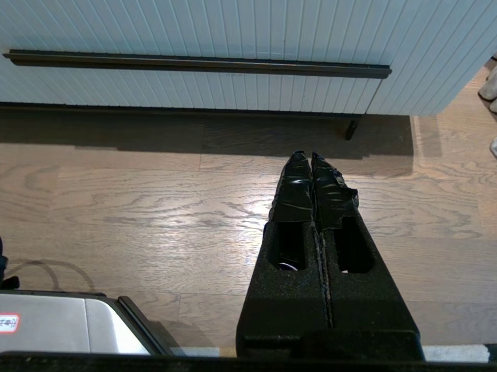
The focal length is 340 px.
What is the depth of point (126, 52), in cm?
51.6
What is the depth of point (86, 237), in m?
0.694
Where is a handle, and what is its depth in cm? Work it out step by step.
Location: (197, 64)
Endpoints: (4, 57), (391, 72)
Span in pixels = √((391 - 4)² + (72 - 57)²) = 387 px
Actual span ≈ 59.6 cm
Distance from the camera = focal length · actual span / span in pixels = 340 · 59.6 / 387 = 52.4 cm
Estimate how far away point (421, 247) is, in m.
0.685
